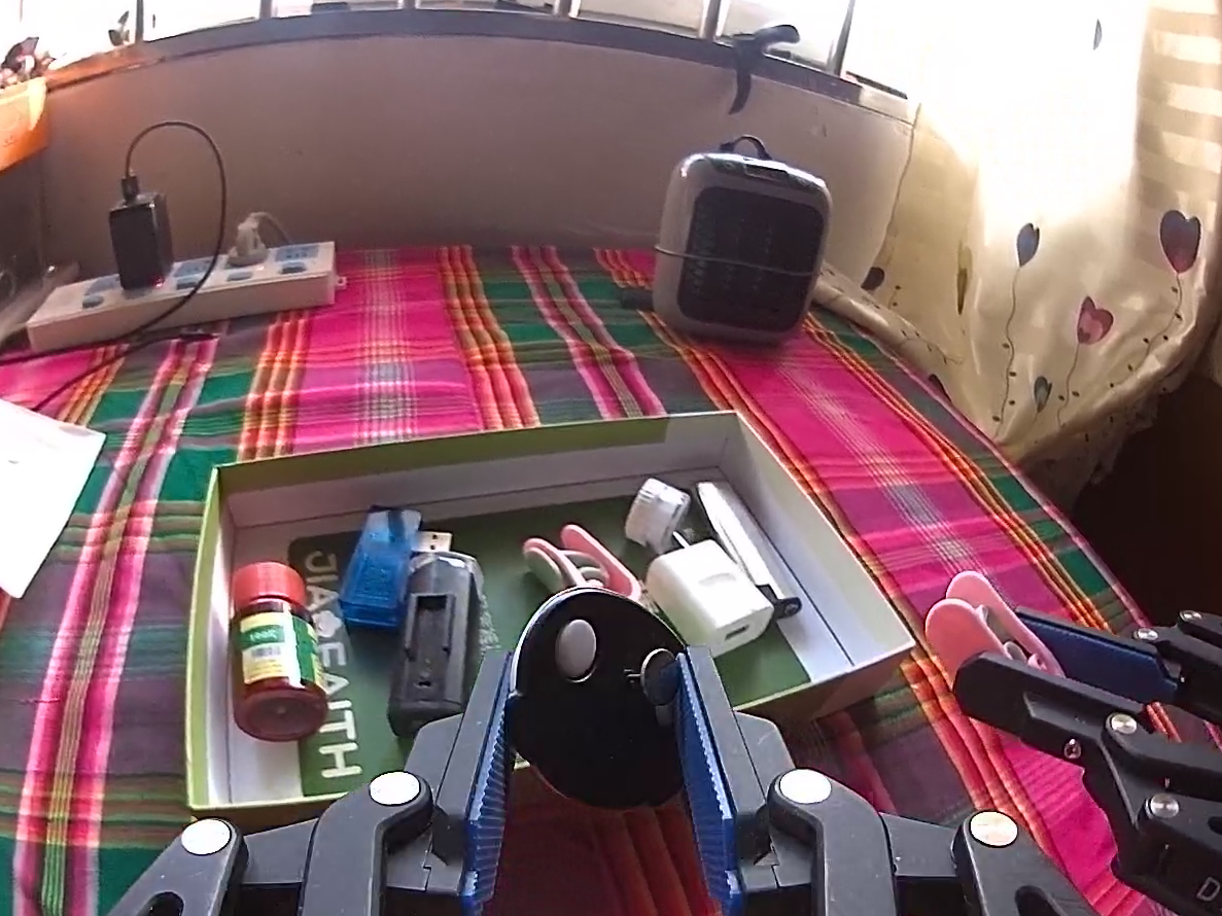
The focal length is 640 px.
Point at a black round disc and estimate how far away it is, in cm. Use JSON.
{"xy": [593, 730], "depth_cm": 10.9}
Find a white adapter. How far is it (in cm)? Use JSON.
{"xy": [706, 601], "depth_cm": 22.8}
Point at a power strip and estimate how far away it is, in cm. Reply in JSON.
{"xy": [268, 291], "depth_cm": 39.0}
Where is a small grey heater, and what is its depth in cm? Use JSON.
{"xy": [743, 245], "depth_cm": 39.9}
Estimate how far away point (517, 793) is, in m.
0.17
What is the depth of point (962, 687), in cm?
13.8
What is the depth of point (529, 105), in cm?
49.4
